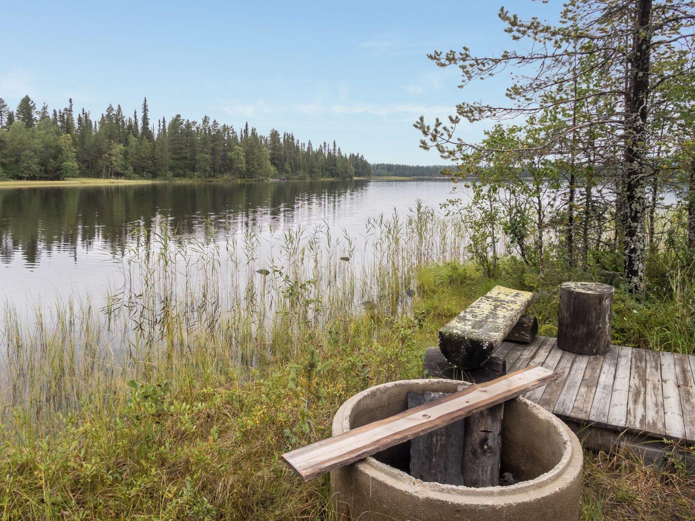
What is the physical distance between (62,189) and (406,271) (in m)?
45.7

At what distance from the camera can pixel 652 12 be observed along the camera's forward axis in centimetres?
500

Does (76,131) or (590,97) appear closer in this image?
(590,97)

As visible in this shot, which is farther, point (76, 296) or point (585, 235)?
point (76, 296)

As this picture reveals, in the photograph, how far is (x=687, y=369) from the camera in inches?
137

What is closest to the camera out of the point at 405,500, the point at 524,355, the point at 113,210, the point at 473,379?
the point at 405,500

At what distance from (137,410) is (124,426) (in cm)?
14

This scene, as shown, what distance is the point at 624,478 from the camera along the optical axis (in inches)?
102

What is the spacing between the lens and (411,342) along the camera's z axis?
4.68m

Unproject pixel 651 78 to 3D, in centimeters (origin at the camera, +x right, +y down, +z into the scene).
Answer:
(367, -219, 528)

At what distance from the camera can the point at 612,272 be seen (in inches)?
213

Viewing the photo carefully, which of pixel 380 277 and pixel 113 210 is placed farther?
pixel 113 210

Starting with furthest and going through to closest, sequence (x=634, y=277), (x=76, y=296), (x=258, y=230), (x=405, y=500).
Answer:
(x=258, y=230), (x=76, y=296), (x=634, y=277), (x=405, y=500)

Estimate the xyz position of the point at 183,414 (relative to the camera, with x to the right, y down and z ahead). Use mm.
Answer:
(-1350, 1264, 3598)

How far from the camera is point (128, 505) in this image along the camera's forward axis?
240 cm

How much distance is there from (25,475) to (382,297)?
6.32 m

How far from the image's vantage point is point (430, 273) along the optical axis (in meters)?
9.06

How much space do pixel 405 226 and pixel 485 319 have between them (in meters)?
9.01

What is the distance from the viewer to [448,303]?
728 cm

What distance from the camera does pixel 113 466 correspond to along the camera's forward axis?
8.88ft

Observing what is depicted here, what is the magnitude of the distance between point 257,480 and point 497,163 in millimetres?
3902

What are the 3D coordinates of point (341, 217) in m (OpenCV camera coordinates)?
(-0.31, -2.13, 21.88)

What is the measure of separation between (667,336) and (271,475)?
13.1 feet
